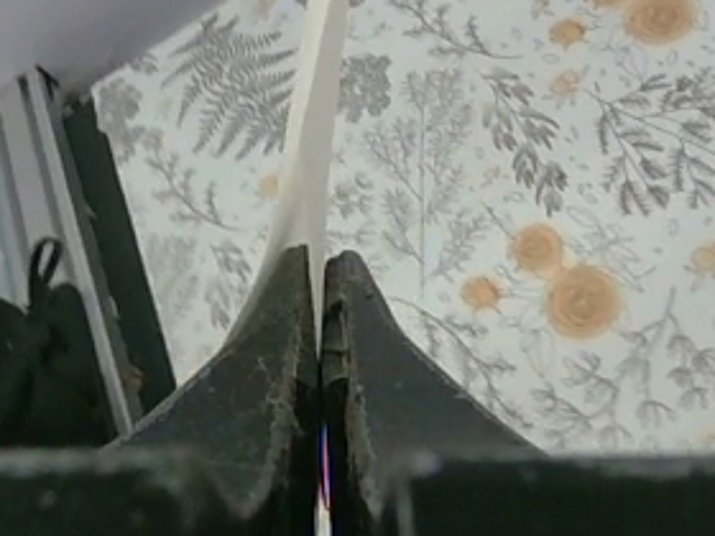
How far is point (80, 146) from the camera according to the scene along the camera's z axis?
28.88 inches

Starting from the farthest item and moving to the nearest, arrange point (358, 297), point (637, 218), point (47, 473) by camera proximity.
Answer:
1. point (637, 218)
2. point (358, 297)
3. point (47, 473)

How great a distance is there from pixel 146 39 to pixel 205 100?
125 mm

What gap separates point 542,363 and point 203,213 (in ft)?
0.822

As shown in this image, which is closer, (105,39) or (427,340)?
(427,340)

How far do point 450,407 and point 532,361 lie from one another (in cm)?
44.5

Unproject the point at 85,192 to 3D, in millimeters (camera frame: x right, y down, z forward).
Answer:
(-196, -55, 714)

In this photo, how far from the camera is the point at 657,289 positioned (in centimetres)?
51.6

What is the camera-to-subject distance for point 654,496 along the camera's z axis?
34 mm

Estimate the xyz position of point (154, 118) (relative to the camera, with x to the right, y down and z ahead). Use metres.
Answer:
(-0.146, -0.108, 0.710)

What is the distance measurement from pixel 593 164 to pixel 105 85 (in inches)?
14.99

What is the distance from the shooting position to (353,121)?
636 mm

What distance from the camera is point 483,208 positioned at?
574 millimetres

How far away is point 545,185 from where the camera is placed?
0.564m

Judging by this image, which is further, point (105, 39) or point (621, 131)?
point (105, 39)

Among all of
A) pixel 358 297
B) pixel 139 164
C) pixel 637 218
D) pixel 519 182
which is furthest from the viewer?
pixel 139 164

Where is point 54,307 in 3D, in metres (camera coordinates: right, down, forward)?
(-0.199, 0.025, 0.660)

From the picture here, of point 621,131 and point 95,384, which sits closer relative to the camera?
point 621,131

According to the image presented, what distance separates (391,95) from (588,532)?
0.610 meters

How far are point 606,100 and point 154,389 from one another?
31.9cm

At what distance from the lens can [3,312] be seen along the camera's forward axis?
52.4 centimetres

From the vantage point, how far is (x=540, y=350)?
52.8 centimetres

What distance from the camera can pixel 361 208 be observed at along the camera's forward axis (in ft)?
1.993
